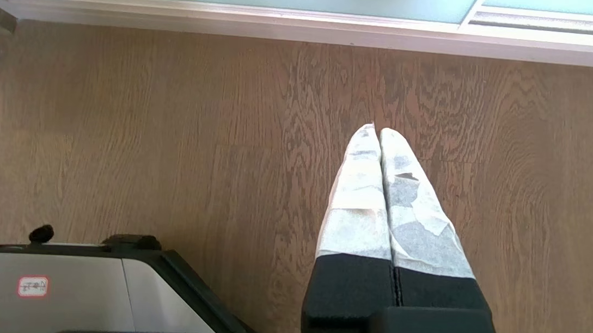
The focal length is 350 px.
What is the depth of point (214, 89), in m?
0.69
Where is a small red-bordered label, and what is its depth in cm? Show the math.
Position in the image: (34, 283)
Edge pixels: (18, 286), (48, 286)
Apparent size = 48 - 18 = 30 px
Physical size ≈ 3.2 cm
Depth = focal length · physical size / apparent size = 350 · 3.2 / 30 = 37.3 cm
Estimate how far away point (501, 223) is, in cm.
67.4
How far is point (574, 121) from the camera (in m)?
0.71
